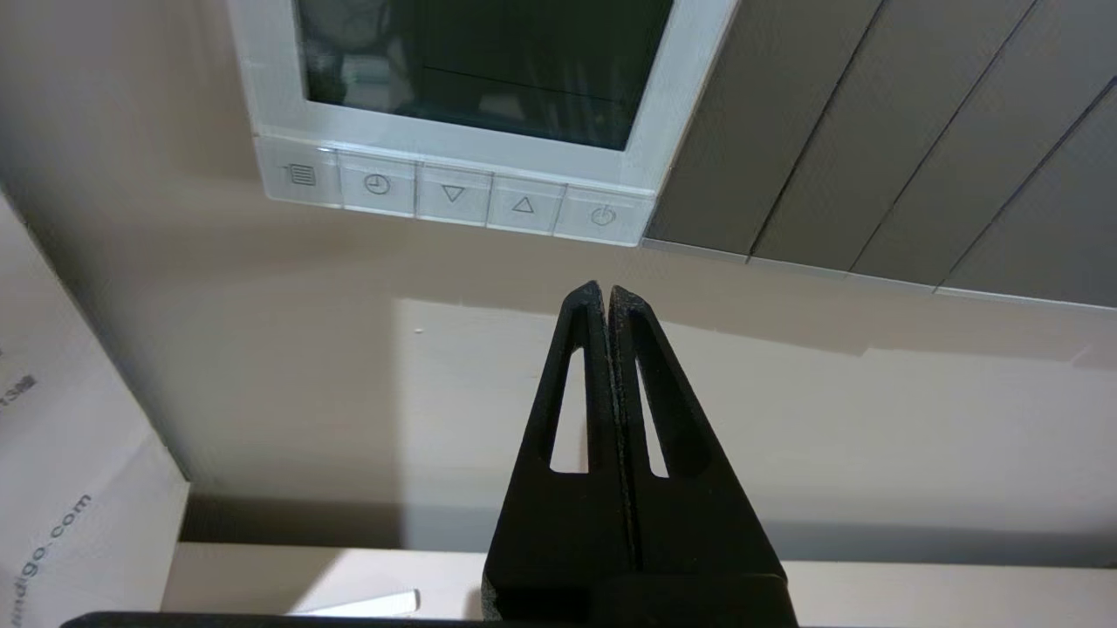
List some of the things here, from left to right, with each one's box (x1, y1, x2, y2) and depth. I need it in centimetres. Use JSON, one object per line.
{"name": "white cardboard box", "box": [0, 195, 188, 628], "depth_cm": 17.8}
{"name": "white wall thermostat", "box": [230, 0, 737, 246], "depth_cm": 11.3}
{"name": "gray slatted panel", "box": [647, 0, 878, 254], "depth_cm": 11.1}
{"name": "gray slatted panel", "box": [755, 0, 1031, 270], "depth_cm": 11.1}
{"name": "gray slatted panel", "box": [853, 0, 1117, 284], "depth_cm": 11.2}
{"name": "gray slatted panel", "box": [946, 83, 1117, 306], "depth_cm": 14.5}

